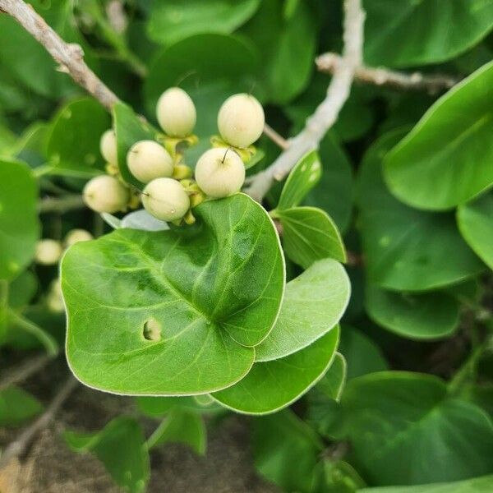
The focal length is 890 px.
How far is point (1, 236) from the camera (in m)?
0.260
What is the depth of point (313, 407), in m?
0.282
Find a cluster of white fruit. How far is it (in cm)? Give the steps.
Pixel: (171, 166)
Edge pixels: (89, 205), (263, 117)
Apparent size = √((263 − 89)² + (205 − 117)²) = 195 px
Actual size ≈ 4.4 cm
Distance = focal length × actual size / apparent size = 890 × 4.4 / 195 = 20.1 cm
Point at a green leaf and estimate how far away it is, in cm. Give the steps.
Pixel: (175, 297)
Edge pixels: (66, 352), (280, 251)
Apparent size = √((280 − 66)² + (352 − 251)²) = 237 px
Actual size ≈ 5.0 cm
Distance = focal length × actual size / apparent size = 890 × 5.0 / 237 = 18.8 cm
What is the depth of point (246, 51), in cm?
26.1
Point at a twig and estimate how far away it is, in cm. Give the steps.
Pixel: (390, 76)
Edge pixels: (315, 61), (453, 85)
Apparent size = √((453 − 315)² + (85 − 61)²) = 140 px
Actual size ≈ 4.1 cm
Distance = focal length × actual size / apparent size = 890 × 4.1 / 140 = 26.1 cm
